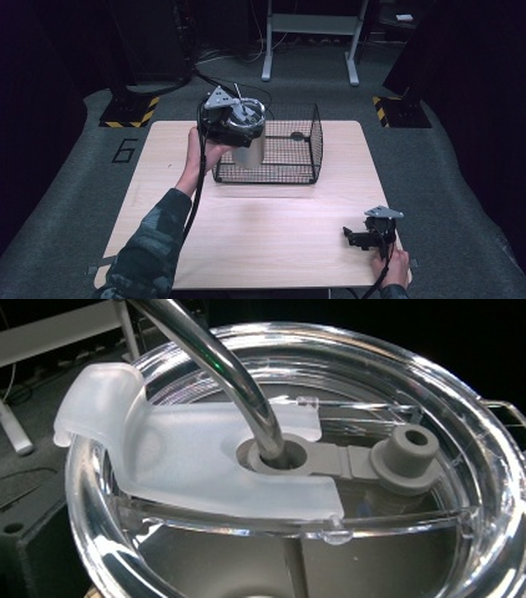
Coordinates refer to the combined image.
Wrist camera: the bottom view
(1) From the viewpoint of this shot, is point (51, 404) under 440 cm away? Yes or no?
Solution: yes
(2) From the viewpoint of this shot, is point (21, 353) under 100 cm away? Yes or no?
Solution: no
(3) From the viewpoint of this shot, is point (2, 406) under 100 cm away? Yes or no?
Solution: no
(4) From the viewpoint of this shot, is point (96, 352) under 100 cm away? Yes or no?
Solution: no
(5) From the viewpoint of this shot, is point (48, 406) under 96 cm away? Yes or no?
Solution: no
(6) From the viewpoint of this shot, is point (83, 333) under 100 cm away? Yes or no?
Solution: no
